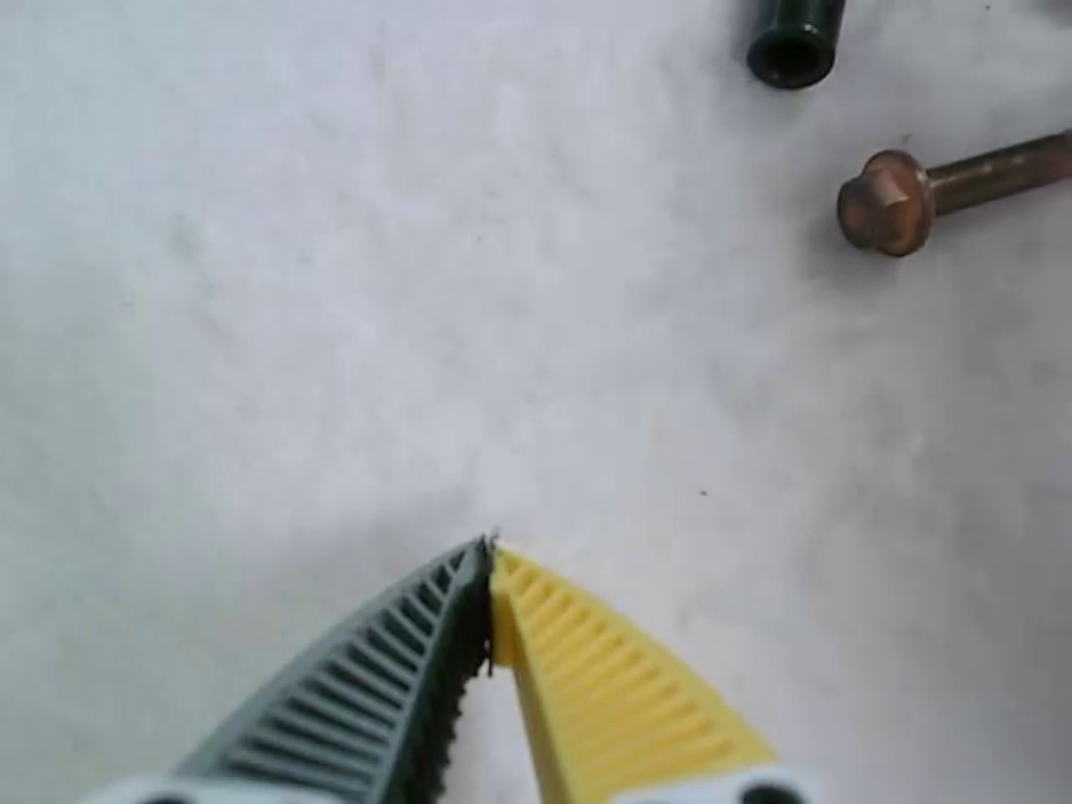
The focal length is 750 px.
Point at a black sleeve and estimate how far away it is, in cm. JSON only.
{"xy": [791, 37], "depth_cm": 16.2}
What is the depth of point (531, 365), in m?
0.155
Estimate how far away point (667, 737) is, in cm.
8.8
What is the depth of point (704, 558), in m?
0.144
